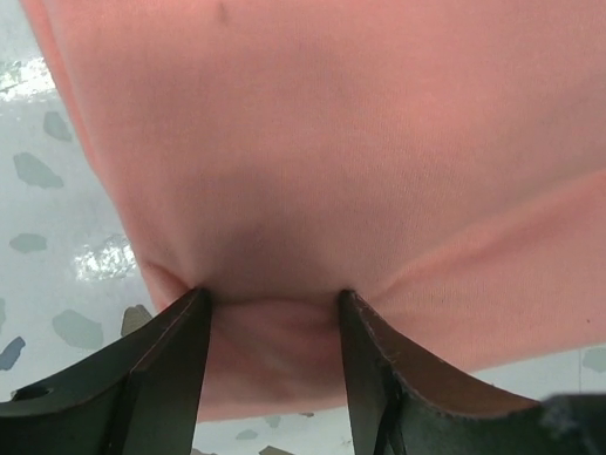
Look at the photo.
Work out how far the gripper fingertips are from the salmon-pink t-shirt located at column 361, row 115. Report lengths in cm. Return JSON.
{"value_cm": 6.4}
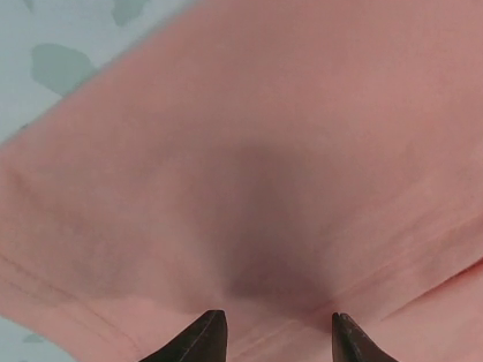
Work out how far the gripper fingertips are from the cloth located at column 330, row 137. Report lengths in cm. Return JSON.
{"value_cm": 6.0}
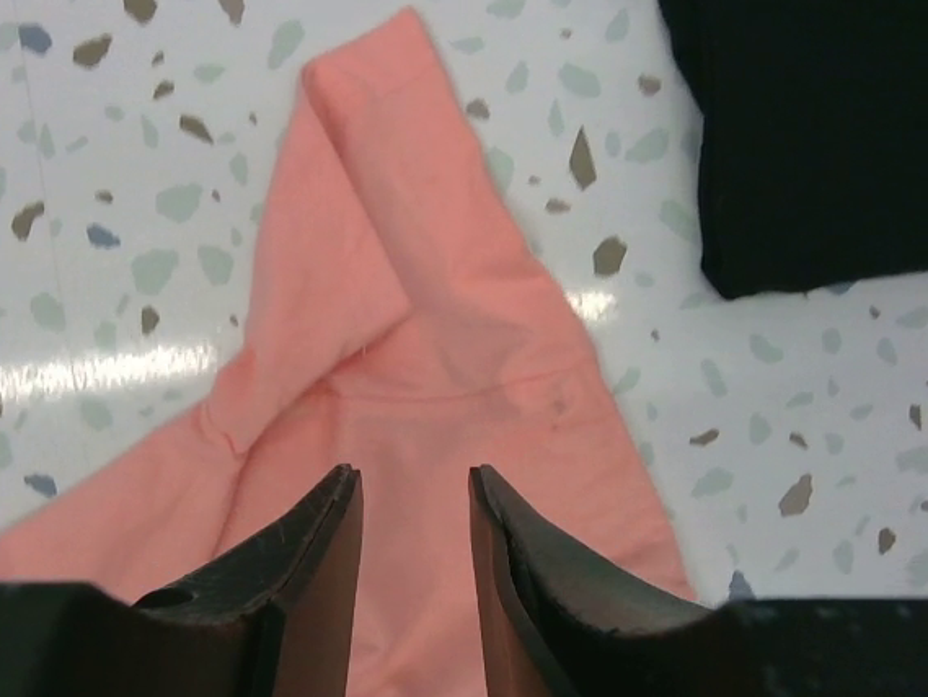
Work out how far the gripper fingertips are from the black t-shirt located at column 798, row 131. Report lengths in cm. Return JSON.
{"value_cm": 24.5}
